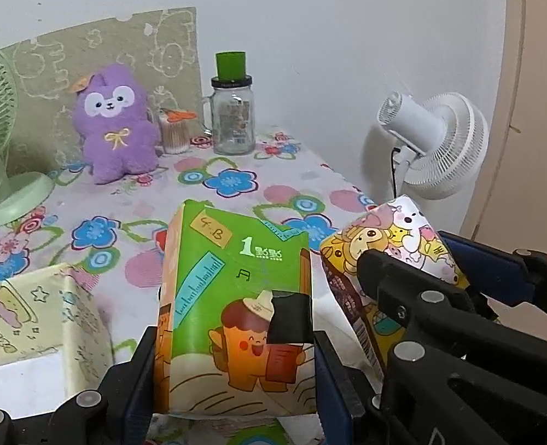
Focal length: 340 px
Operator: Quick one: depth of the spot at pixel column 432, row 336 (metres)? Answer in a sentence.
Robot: The camera sees the spot at pixel column 432, row 336 at a depth of 0.075 metres.
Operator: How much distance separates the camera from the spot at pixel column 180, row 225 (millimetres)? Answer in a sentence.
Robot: The spot at pixel column 180, row 225 appears at a camera distance of 109 millimetres.
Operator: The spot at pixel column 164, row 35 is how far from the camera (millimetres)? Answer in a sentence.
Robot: The range from the camera to the spot at pixel column 164, row 35 is 563 millimetres.
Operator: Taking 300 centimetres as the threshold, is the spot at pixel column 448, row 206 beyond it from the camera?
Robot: no
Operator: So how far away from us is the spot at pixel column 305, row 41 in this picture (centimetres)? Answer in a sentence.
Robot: In this image, the depth of the spot at pixel column 305, row 41 is roughly 68.7 centimetres.
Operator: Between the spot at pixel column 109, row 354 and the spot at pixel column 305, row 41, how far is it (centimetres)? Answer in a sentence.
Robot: From the spot at pixel column 305, row 41 to the spot at pixel column 109, row 354 it is 72.1 centimetres.
